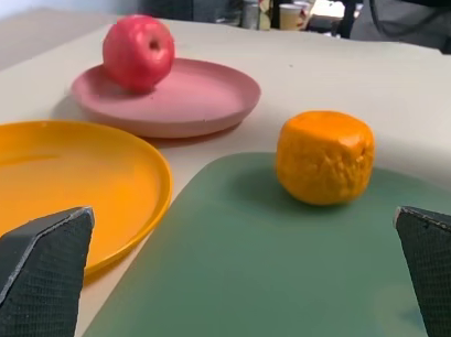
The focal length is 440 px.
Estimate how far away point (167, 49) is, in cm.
45.4
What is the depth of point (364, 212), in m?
0.304
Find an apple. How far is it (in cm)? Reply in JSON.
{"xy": [139, 50], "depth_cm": 43.1}
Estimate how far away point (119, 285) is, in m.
0.238
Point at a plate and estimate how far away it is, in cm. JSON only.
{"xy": [183, 106], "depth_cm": 45.1}
